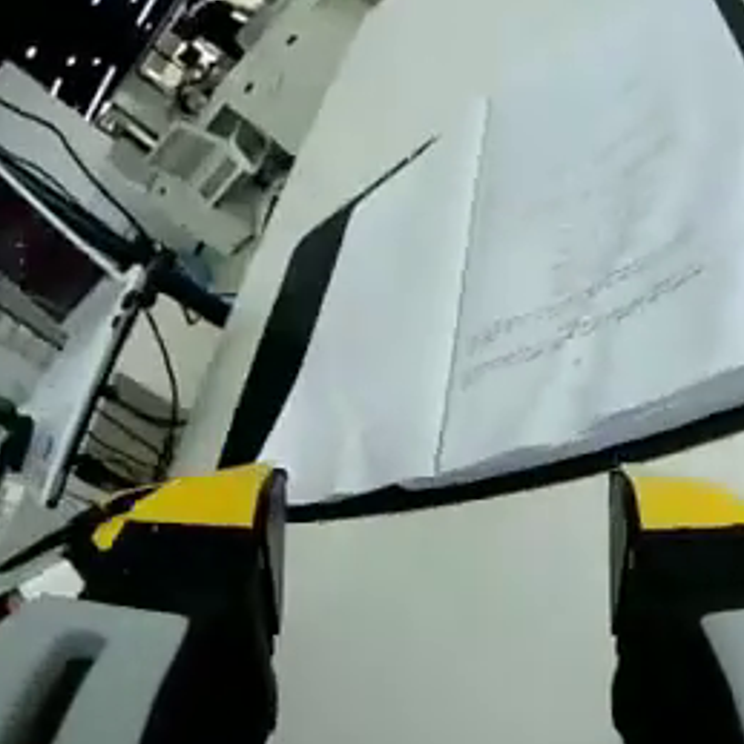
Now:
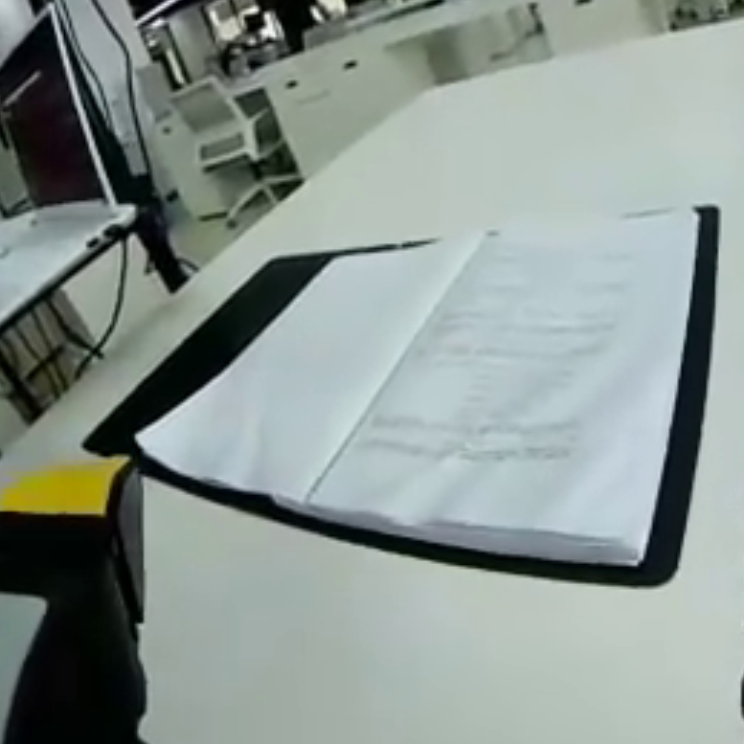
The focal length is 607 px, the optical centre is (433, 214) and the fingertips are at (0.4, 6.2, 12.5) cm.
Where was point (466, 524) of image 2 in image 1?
[629, 409]
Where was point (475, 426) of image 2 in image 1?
[580, 292]
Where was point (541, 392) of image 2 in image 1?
[632, 217]
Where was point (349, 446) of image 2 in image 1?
[455, 387]
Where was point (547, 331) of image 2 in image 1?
[604, 153]
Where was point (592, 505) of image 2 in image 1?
out of view
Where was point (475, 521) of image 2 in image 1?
[637, 401]
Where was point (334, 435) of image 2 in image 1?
[435, 382]
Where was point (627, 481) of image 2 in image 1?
out of view
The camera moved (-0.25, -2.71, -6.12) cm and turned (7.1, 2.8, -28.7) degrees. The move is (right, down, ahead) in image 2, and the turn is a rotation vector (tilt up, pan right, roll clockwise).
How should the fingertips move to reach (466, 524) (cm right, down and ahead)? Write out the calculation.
In image 1: (629, 409)
Lens distortion: too large to triangulate
Estimated depth ≈ 25.3 cm
Right of the camera ≈ 1.5 cm
Down from the camera ≈ 14.2 cm
From the fingertips = (right, down, depth) - fingertips = (1.5, 14.2, 25.3) - (0.4, 6.2, 12.5) = (1.1, 8.0, 12.8) cm
Between the fingers? no
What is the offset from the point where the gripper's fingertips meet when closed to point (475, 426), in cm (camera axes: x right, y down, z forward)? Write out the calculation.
In image 1: (580, 292)
Lens distortion: small
Corrected for the turn = (580, 292) rotated by (-7.1, -2.8, 28.7) degrees = (479, 422)
Parallax in x = 479 - 475 = 4 px, too small to triangulate
Estimated depth ≈ 31.7 cm
Right of the camera ≈ 2.3 cm
Down from the camera ≈ 11.6 cm
From the fingertips = (right, down, depth) - fingertips = (2.3, 11.6, 31.7) - (0.4, 6.2, 12.5) = (1.9, 5.4, 19.2) cm
Between the fingers? no
